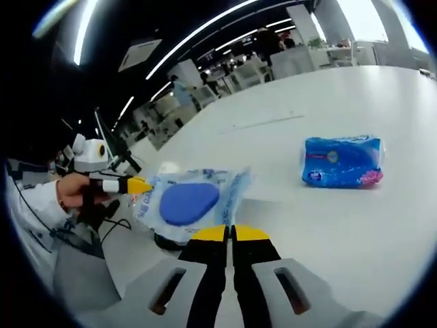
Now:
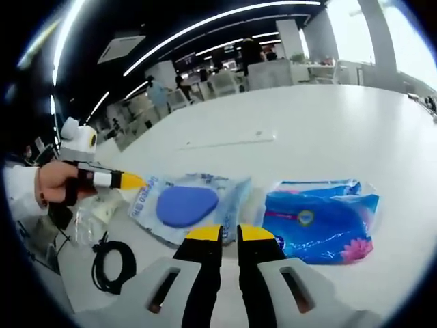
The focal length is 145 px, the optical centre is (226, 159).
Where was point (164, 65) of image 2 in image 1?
[185, 65]
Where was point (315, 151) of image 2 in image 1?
[336, 120]
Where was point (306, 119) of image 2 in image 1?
[328, 98]
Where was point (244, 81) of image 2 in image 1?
[268, 71]
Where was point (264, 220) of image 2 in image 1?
[305, 162]
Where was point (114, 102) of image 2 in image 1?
[140, 106]
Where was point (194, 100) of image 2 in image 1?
[222, 94]
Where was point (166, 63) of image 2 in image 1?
[187, 62]
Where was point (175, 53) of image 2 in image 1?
[193, 52]
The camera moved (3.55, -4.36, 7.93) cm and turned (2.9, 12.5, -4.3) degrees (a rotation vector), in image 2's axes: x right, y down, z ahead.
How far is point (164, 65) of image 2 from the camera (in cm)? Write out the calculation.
In image 1: (185, 65)
Lens distortion: too large to triangulate
Depth by eye ~ 385.1 cm
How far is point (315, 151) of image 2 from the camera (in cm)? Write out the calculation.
In image 1: (336, 120)
Lens distortion: too large to triangulate
Depth by eye ~ 22.3 cm
